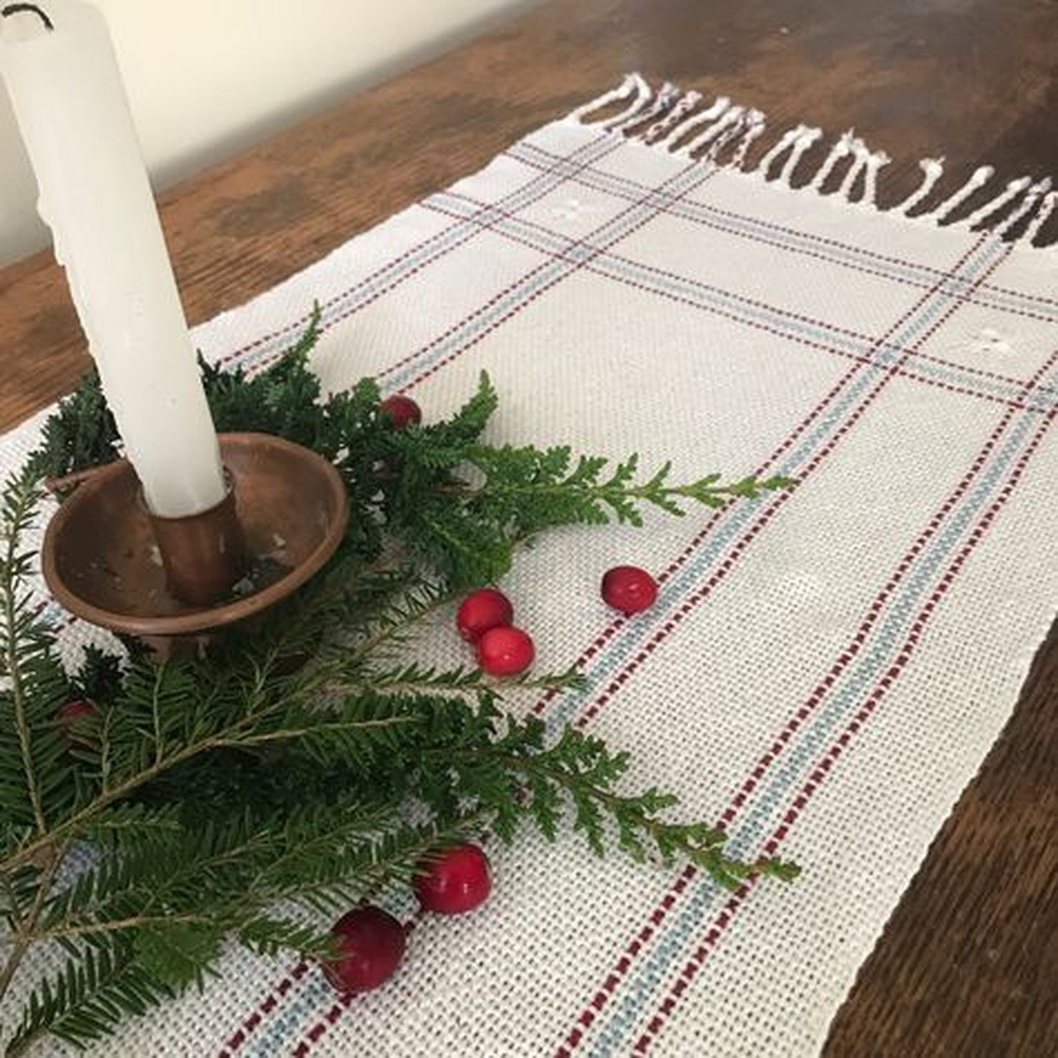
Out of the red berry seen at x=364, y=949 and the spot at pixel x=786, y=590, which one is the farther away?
spot at pixel x=786, y=590
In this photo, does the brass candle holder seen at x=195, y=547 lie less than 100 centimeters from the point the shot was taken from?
Yep.
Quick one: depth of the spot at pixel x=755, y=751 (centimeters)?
50.5
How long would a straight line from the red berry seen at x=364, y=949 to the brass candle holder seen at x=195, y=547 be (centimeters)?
11.1
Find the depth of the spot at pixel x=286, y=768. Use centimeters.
47.1
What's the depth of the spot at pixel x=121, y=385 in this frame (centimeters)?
45.8
